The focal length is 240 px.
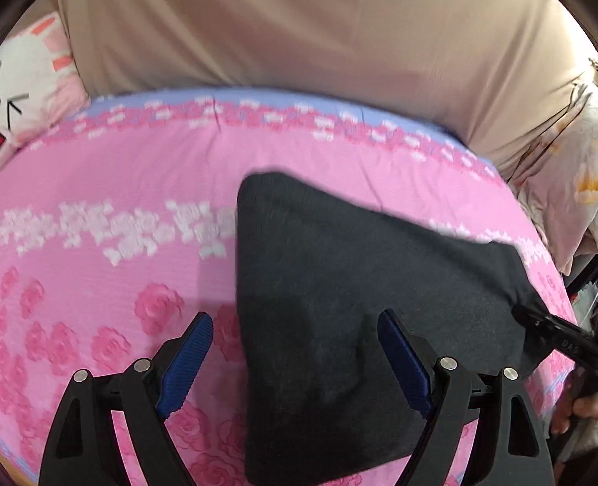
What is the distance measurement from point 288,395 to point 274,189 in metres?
0.166

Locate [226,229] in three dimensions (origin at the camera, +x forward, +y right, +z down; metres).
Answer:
(0.193, -0.060, -0.012)

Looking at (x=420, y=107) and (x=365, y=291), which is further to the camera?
(x=420, y=107)

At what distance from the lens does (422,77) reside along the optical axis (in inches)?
14.89

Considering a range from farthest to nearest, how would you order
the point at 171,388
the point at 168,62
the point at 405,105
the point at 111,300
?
the point at 405,105 → the point at 168,62 → the point at 111,300 → the point at 171,388

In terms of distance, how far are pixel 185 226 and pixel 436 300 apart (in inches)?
8.72

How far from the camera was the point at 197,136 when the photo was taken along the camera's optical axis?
27.9cm

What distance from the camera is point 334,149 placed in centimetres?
31.9

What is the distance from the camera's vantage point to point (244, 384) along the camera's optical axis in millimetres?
123

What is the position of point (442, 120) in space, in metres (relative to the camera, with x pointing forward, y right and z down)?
(0.499, 0.379, -0.327)

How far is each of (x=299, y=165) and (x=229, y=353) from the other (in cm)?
21.6

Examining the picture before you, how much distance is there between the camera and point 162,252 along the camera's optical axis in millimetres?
166

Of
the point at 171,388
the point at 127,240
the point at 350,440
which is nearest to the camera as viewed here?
the point at 171,388

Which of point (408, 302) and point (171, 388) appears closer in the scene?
point (171, 388)

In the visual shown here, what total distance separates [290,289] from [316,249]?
0.136 ft

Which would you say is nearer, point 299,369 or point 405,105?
point 299,369

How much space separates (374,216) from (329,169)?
92 millimetres

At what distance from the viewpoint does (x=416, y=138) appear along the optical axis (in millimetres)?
438

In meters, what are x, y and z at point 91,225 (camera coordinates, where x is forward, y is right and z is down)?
(0.163, -0.192, -0.019)

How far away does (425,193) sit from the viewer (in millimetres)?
304

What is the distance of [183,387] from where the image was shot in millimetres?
71

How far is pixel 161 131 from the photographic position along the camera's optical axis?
279 millimetres

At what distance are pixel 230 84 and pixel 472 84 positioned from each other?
21.55 inches
